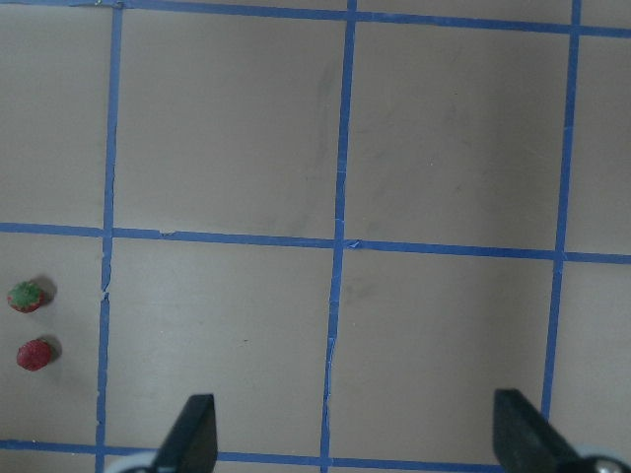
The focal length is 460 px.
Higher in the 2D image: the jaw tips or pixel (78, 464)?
The jaw tips.

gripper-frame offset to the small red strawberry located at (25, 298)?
30.8 cm left, 3.3 cm down, 29.2 cm forward.

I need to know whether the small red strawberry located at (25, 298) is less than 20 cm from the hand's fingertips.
No.

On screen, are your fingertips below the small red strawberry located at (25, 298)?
Yes.

